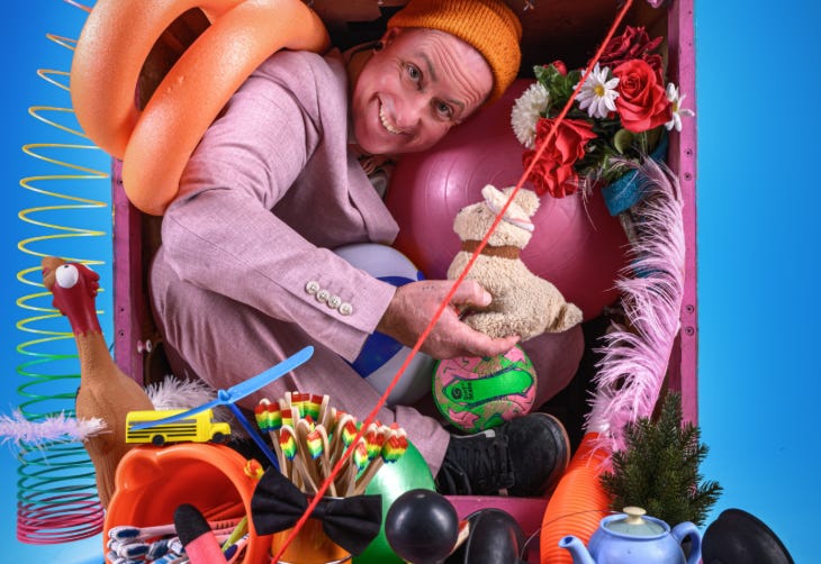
Question: From this vantage point, how far off is the pink exercise ball at <498, 162>?
A: 403 cm
B: 56 cm
C: 208 cm
D: 108 cm
Answer: C

Question: How much distance lies between the beige teddy bear at <508, 270> and the pink exercise ball at <498, 162>, point to point?
A: 13 cm
B: 46 cm
C: 30 cm
D: 20 cm
Answer: D

Question: what depth is the blue and white beach ball at <382, 345> at
A: 538 cm
B: 875 cm
C: 204 cm
D: 331 cm
Answer: C

Question: When you look at this photo, can you tell me which of the two, the bundle of colourful sticks or the beige teddy bear, is positioned farther away from the camera that took it?
A: the bundle of colourful sticks
B: the beige teddy bear
Answer: B

Question: Checking: how far is the black shoe from my camera right now?
A: 201 cm
B: 108 cm
Answer: A

